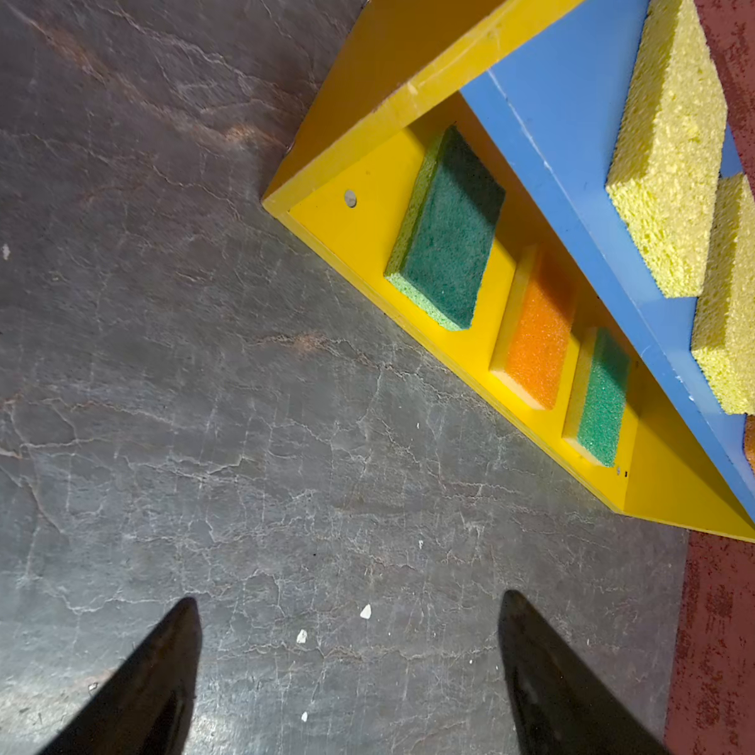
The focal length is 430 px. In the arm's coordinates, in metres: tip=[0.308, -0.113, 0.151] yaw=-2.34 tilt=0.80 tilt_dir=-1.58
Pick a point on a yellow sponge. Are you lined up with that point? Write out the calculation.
Yellow sponge: at (730, 310)
Where the gripper would land, going straight down: (169, 499)
Offset right in the picture ≈ 0.249 m
Offset up in the picture ≈ 0.091 m
Picture right, in the arm's axes = (cos(yaw), sin(yaw)) = (cos(-2.34), sin(-2.34)) = (-0.696, -0.718)
Picture up, in the arm's axes = (-sin(yaw), cos(yaw)) = (0.718, -0.696)
Move = offset right × picture right + offset up × picture up = 0.249 × (-0.696, -0.718) + 0.091 × (0.718, -0.696) = (-0.108, -0.242) m
New position = tip + move = (0.308, -0.113) + (-0.108, -0.242) = (0.200, -0.355) m
Distance to move = √((-0.108)² + (-0.242)²) = 0.265 m
Lined up (within 0.02 m)? 0.265 ≥ 0.02, so no
